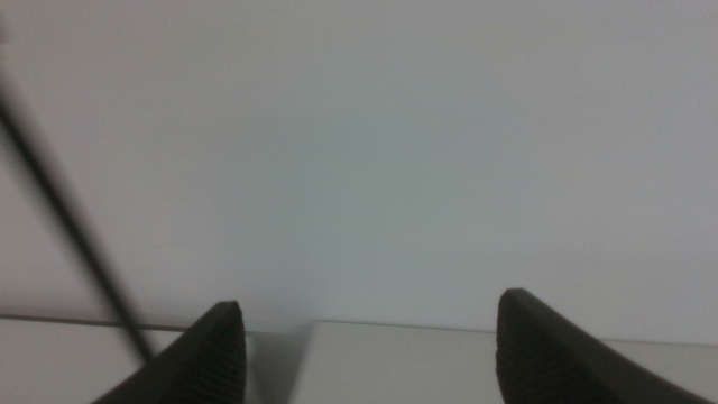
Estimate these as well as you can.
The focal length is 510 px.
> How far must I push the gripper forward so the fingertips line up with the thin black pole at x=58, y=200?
29.2 cm
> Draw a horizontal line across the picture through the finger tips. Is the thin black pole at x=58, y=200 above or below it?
above
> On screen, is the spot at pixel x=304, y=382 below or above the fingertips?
below
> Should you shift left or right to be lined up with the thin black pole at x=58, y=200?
left
